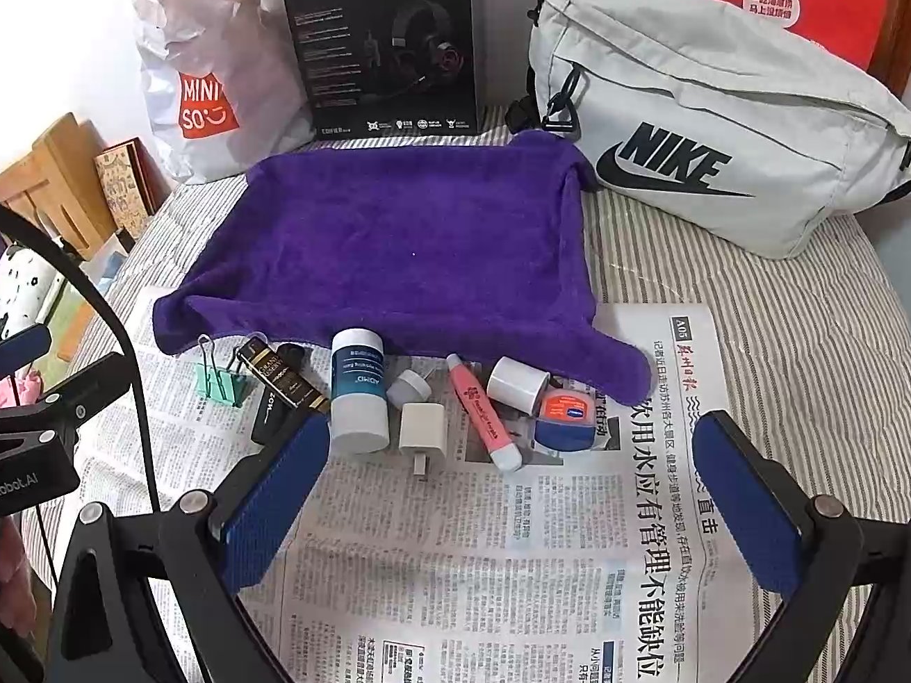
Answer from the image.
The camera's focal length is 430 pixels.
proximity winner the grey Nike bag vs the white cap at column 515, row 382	white cap
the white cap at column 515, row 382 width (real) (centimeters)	3.2
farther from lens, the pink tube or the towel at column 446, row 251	towel
